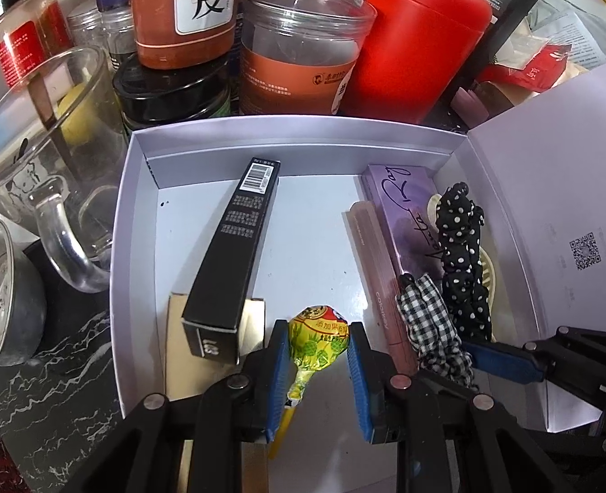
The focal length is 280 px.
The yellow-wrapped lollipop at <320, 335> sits 10.3 centimeters from the camera.
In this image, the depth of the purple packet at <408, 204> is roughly 17.8 centimeters.
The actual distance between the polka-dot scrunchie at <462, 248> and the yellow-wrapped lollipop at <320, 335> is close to 8.6 centimeters.
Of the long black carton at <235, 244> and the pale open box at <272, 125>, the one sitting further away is the pale open box.
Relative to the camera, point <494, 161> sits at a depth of 15.2 centimeters.
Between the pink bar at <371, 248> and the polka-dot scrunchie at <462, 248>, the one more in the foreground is the polka-dot scrunchie.
